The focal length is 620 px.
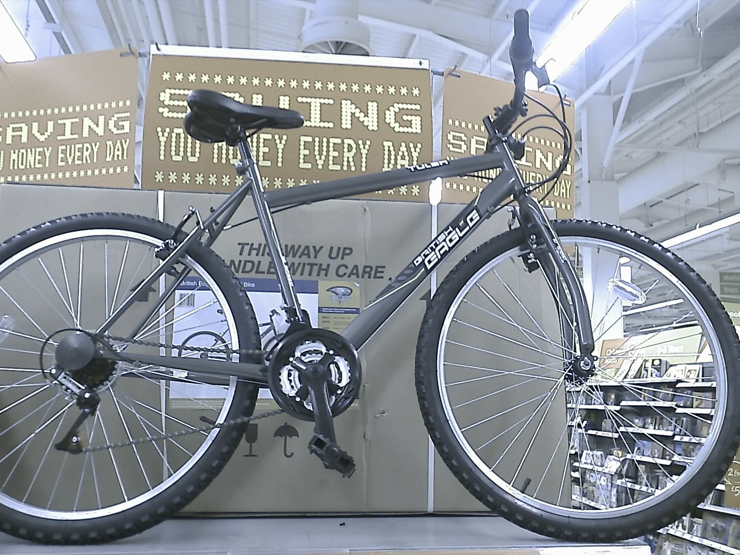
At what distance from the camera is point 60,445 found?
3.70ft

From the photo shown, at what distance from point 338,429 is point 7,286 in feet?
2.66

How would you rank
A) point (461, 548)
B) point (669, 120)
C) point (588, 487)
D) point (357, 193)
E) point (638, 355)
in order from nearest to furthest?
point (461, 548), point (357, 193), point (638, 355), point (588, 487), point (669, 120)

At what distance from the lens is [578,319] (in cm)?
122

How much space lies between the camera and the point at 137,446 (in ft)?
4.38

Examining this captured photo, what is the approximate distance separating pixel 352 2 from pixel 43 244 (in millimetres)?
2670

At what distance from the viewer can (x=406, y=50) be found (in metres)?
6.05

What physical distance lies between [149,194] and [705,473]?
4.26 feet

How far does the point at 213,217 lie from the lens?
126 cm

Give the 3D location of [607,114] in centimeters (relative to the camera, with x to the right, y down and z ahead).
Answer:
(225, -155, 588)

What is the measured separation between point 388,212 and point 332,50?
1972mm

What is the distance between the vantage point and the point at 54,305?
1.39m

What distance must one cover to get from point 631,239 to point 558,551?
0.62 meters

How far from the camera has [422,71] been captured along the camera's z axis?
5.54ft

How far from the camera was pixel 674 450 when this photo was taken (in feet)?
12.5

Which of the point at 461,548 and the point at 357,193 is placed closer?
the point at 461,548

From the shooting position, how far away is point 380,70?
167 centimetres

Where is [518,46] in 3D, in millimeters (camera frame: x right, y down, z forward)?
(319, -499, 1337)

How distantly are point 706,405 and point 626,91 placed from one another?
9.27 ft

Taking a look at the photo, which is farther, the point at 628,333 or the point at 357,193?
the point at 628,333

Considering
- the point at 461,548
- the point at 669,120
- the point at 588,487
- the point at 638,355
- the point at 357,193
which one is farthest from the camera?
the point at 669,120

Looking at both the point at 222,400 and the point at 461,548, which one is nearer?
the point at 461,548

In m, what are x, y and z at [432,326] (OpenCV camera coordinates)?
(0.12, 0.10, 1.23)
